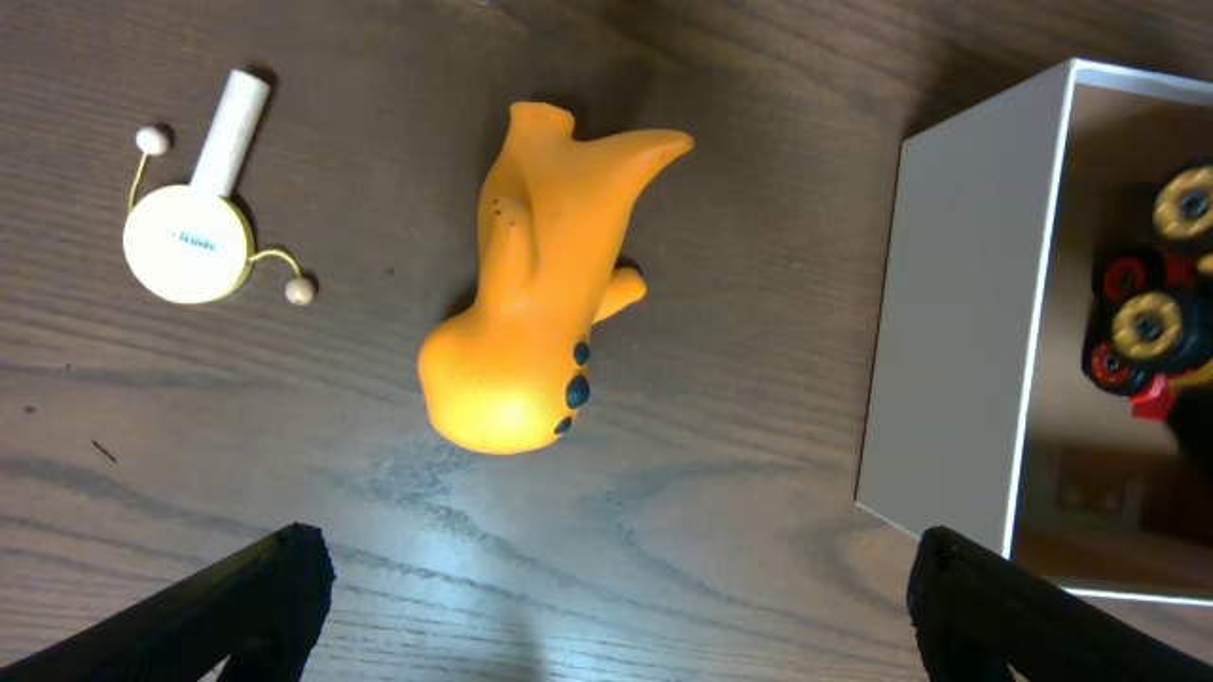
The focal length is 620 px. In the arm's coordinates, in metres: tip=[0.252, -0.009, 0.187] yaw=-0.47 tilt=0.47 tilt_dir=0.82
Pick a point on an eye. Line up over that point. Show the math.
Eye: pixel (579, 387)
Where the gripper would land: (556, 428)
Gap right in the picture ≈ 0.008 m
Gap up in the picture ≈ 0.017 m
Picture right, in the arm's axes = (cos(yaw), sin(yaw)) = (cos(-0.47), sin(-0.47)) = (0.892, -0.453)
Picture up, in the arm's axes = (-sin(yaw), cos(yaw)) = (0.453, 0.892)
Move = gap right × picture right + gap up × picture up = 0.008 × (0.892, -0.453) + 0.017 × (0.453, 0.892) = (0.015, 0.012) m
Goal = tip + move = (0.252, -0.009) + (0.015, 0.012) = (0.267, 0.003) m
Distance to move = √(0.015² + 0.012²) = 0.019 m
Lined up before the move (within 0.02 m)? 0.019 < 0.02, so yes
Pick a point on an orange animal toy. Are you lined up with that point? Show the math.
Orange animal toy: pixel (503, 362)
Where the gripper would land: (556, 428)
Gap right in the picture ≈ -0.020 m
Gap up in the picture ≈ 0.026 m
Picture right, in the arm's axes = (cos(yaw), sin(yaw)) = (cos(-0.47), sin(-0.47)) = (0.892, -0.453)
Picture up, in the arm's axes = (-sin(yaw), cos(yaw)) = (0.453, 0.892)
Move = gap right × picture right + gap up × picture up = -0.020 × (0.892, -0.453) + 0.026 × (0.453, 0.892) = (-0.006, 0.032) m
Goal = tip + move = (0.252, -0.009) + (-0.006, 0.032) = (0.246, 0.023) m
Distance to move = √((-0.006)² + 0.032²) = 0.033 m
Lined up (within 0.02 m)? 0.033 ≥ 0.02, so no
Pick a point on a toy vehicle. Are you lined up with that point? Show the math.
Toy vehicle: pixel (1147, 343)
Where the gripper would land: (556, 428)
Gap right in the picture ≈ 0.282 m
Gap up in the picture ≈ 0.035 m
Picture right, in the arm's axes = (cos(yaw), sin(yaw)) = (cos(-0.47), sin(-0.47)) = (0.892, -0.453)
Picture up, in the arm's axes = (-sin(yaw), cos(yaw)) = (0.453, 0.892)
Move = gap right × picture right + gap up × picture up = 0.282 × (0.892, -0.453) + 0.035 × (0.453, 0.892) = (0.267, -0.097) m
Goal = tip + move = (0.252, -0.009) + (0.267, -0.097) = (0.519, -0.106) m
Distance to move = √(0.267² + (-0.097)²) = 0.284 m
Lined up (within 0.02 m)? 0.284 ≥ 0.02, so no
